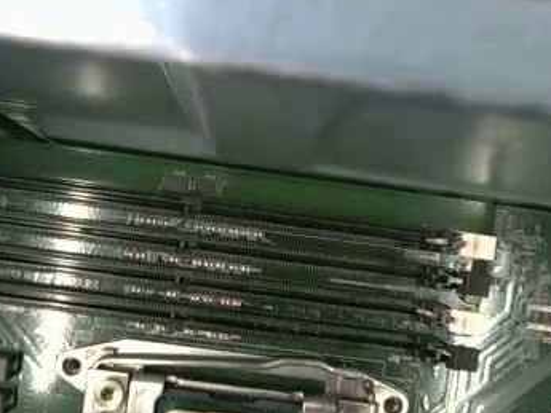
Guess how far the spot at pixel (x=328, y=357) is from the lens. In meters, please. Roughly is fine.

roughly 0.18 meters

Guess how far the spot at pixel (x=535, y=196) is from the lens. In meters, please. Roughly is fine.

roughly 0.17 meters

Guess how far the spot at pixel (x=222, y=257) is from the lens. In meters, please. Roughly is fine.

roughly 0.18 meters

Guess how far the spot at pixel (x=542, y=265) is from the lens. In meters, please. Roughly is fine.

roughly 0.19 meters

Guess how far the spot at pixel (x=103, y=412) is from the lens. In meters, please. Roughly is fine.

roughly 0.18 meters

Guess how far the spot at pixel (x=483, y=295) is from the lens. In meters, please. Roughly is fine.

roughly 0.17 meters

